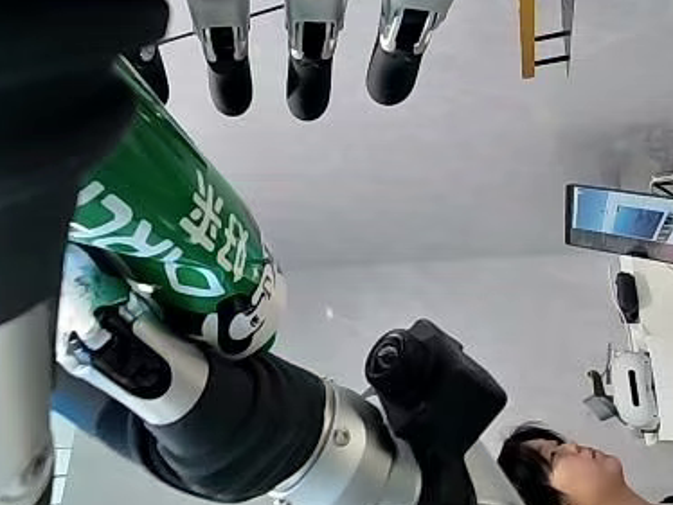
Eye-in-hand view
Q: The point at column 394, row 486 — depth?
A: around 26.1 cm
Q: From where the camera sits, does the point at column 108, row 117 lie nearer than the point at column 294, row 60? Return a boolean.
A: true
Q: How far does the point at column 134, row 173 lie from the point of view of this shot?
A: around 13.8 cm
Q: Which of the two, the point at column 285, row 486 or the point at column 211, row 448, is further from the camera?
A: the point at column 285, row 486
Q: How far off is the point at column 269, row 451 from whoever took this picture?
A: around 21.0 cm
